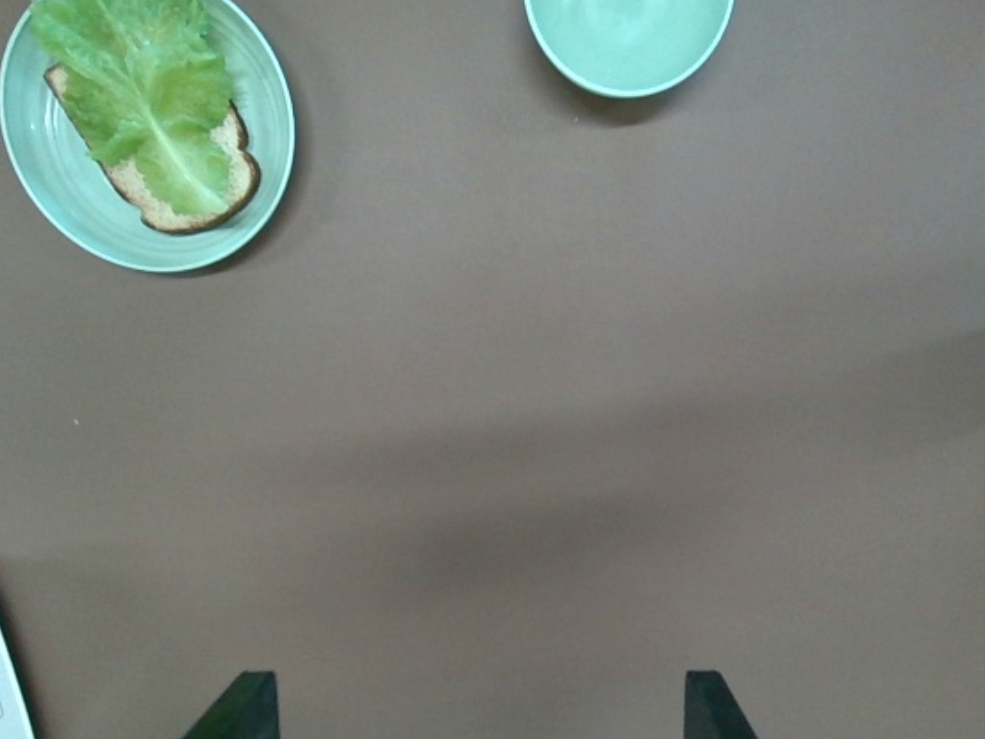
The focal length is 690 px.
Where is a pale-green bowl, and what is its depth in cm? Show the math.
Location: (625, 43)
Opposite edges: (539, 43), (716, 43)
Size in the image = 716 - 539 = 177 px
Actual size ≈ 11.5 cm
Distance = focal length · actual size / size in the image = 690 · 11.5 / 177 = 44.8 cm
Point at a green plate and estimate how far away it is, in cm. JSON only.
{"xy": [66, 184], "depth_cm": 49.2}
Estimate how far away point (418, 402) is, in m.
0.541
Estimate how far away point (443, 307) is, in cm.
52.7
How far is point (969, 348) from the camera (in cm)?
53.9
